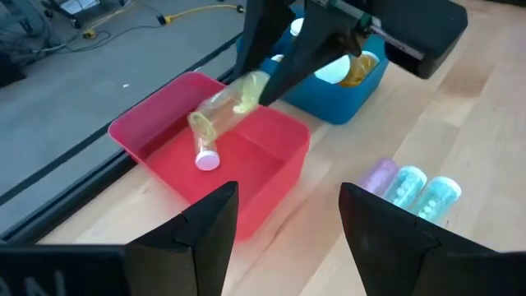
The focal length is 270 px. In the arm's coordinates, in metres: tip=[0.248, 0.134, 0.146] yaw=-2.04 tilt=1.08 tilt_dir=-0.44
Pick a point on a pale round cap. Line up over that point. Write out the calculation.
Pale round cap: at (207, 159)
Going straight down, the gripper lands: below the image
Offset right in the image: about -0.084 m
Offset up in the image: about 0.135 m
Image right, in the arm's axes = (cos(yaw), sin(yaw)) = (cos(-2.04), sin(-2.04)) = (-0.452, -0.892)
Image up, in the arm's axes = (-sin(yaw), cos(yaw)) = (0.892, -0.452)
Move = offset right * image right + offset up * image up = -0.084 * (-0.452, -0.892) + 0.135 * (0.892, -0.452) = (0.158, 0.014) m
Target = tip + move = (0.248, 0.134) + (0.158, 0.014) = (0.406, 0.148) m
Distance to move = sqrt(0.158^2 + 0.014^2) = 0.159 m
Lined up already (within 0.02 m)? 0.159 >= 0.02, so no
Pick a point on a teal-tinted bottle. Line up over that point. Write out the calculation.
Teal-tinted bottle: at (442, 191)
Going straight down, the gripper lands: below the image
Offset right in the image: about 0.153 m
Offset up in the image: about 0.081 m
Image right, in the arm's axes = (cos(yaw), sin(yaw)) = (cos(-2.04), sin(-2.04)) = (-0.452, -0.892)
Image up, in the arm's axes = (-sin(yaw), cos(yaw)) = (0.892, -0.452)
Move = offset right * image right + offset up * image up = 0.153 * (-0.452, -0.892) + 0.081 * (0.892, -0.452) = (0.003, -0.173) m
Target = tip + move = (0.248, 0.134) + (0.003, -0.173) = (0.251, -0.039) m
Distance to move = sqrt(0.003^2 + (-0.173)^2) = 0.173 m
Lined up already (within 0.02 m)? 0.173 >= 0.02, so no
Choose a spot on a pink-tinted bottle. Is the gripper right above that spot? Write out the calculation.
Pink-tinted bottle: at (375, 182)
Going straight down, the gripper lands: below the image
Offset right in the image: about 0.092 m
Offset up in the image: about 0.095 m
Image right, in the arm's axes = (cos(yaw), sin(yaw)) = (cos(-2.04), sin(-2.04)) = (-0.452, -0.892)
Image up, in the arm's axes = (-sin(yaw), cos(yaw)) = (0.892, -0.452)
Move = offset right * image right + offset up * image up = 0.092 * (-0.452, -0.892) + 0.095 * (0.892, -0.452) = (0.043, -0.125) m
Target = tip + move = (0.248, 0.134) + (0.043, -0.125) = (0.291, 0.009) m
Distance to move = sqrt(0.043^2 + (-0.125)^2) = 0.132 m
Lined up (within 0.02 m)? 0.132 >= 0.02, so no
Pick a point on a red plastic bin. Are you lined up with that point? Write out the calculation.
Red plastic bin: at (264, 147)
Going straight down, the gripper lands: below the image
Offset right in the image: about -0.021 m
Offset up in the image: about 0.167 m
Image right, in the arm's axes = (cos(yaw), sin(yaw)) = (cos(-2.04), sin(-2.04)) = (-0.452, -0.892)
Image up, in the arm's axes = (-sin(yaw), cos(yaw)) = (0.892, -0.452)
Move = offset right * image right + offset up * image up = -0.021 * (-0.452, -0.892) + 0.167 * (0.892, -0.452) = (0.158, -0.057) m
Target = tip + move = (0.248, 0.134) + (0.158, -0.057) = (0.406, 0.077) m
Distance to move = sqrt(0.158^2 + (-0.057)^2) = 0.168 m
Lined up (within 0.02 m)? 0.168 >= 0.02, so no
